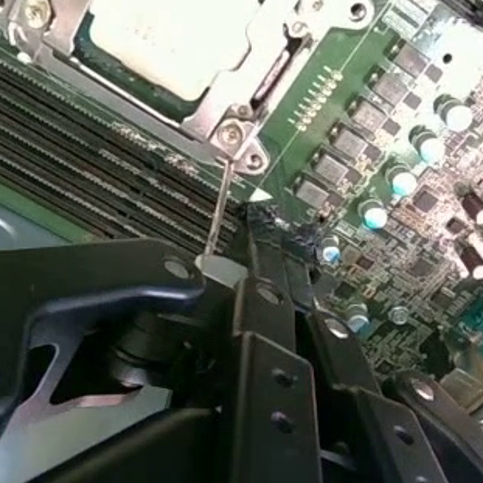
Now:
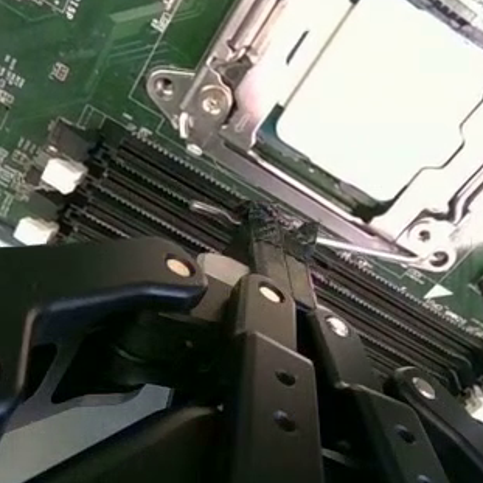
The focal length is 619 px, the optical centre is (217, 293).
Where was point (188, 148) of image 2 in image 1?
[20, 56]
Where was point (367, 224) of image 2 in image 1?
[181, 125]
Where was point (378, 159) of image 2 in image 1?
[179, 62]
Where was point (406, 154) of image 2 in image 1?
[203, 57]
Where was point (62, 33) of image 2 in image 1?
out of view
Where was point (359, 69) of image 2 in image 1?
out of view
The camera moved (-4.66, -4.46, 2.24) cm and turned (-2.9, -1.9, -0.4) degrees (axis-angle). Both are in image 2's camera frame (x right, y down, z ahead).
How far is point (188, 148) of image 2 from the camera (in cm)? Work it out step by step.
Match in image 1: (20, 56)
Lens distortion: small
With the camera's turn undone = (20, 56) rotated by (2.9, 1.9, 0.4) degrees = (40, 21)
Shift in x = 40 - 188 = -148 px
Pixels from centre = 40 - 217 = -177 px
Depth = (focal length * move right - pixels from centre * move ahead) / shift = (619 * (-4.66) - (-177) * 2.24) / (-148) = (-2884.54 - (-396.48)) / (-148) = -2488.06 / (-148) = 16.8 cm
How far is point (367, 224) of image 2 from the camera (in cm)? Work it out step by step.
Match in image 1: (181, 125)
Lens distortion: small
With the camera's turn undone = (181, 125) rotated by (2.9, 1.9, 0.4) degrees = (202, 91)
Shift in x = 202 - 367 = -165 px
Pixels from centre = 202 - 217 = -15 px
Depth = (focal length * move right - pixels from centre * move ahead) / shift = (619 * (-4.66) - (-15) * 2.24) / (-165) = (-2884.54 - (-33.6)) / (-165) = -2850.94 / (-165) = 17.3 cm
